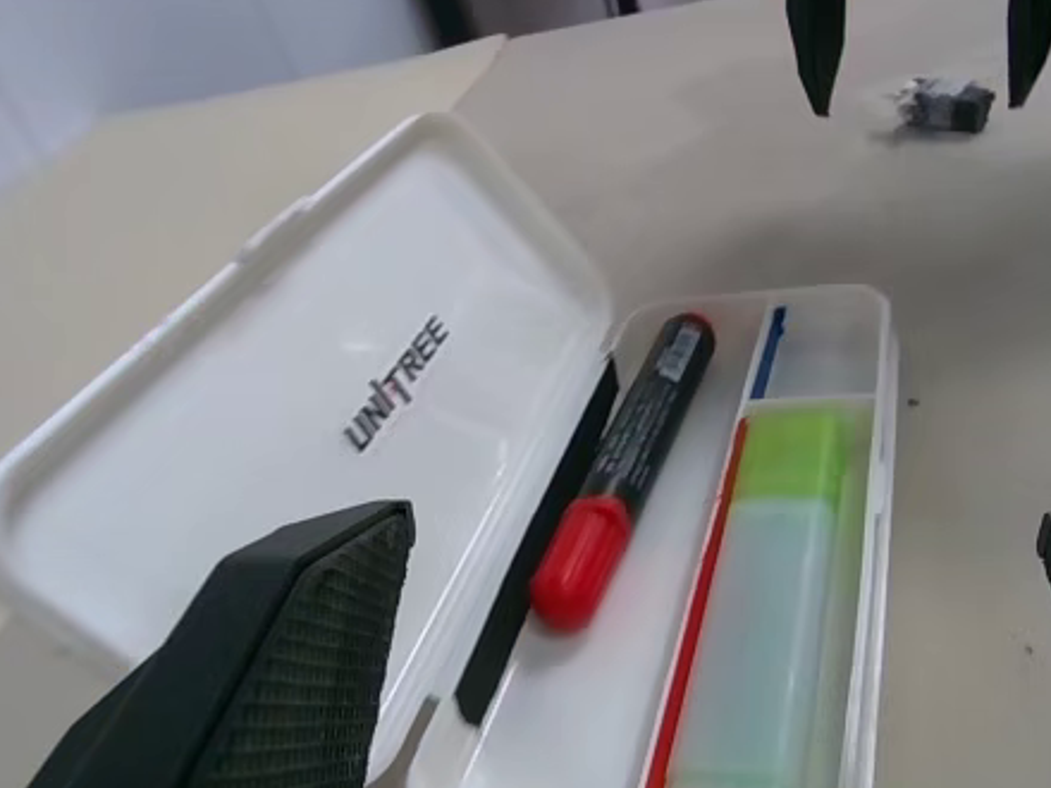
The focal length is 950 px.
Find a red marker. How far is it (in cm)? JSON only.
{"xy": [593, 536], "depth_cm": 23.9}
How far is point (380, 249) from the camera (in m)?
0.248
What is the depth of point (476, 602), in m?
0.219
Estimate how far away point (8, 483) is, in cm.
15.2
